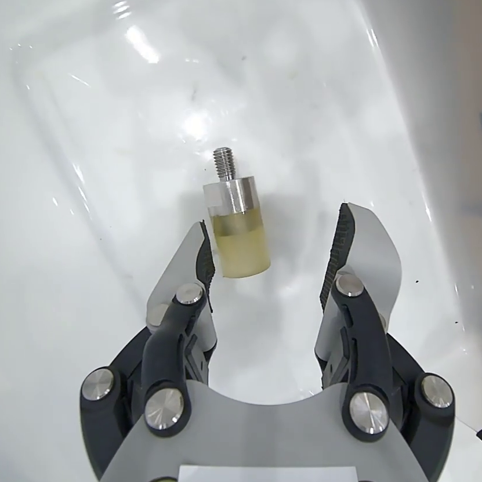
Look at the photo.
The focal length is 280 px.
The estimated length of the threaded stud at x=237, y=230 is 62mm.
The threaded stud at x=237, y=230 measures 23mm across.
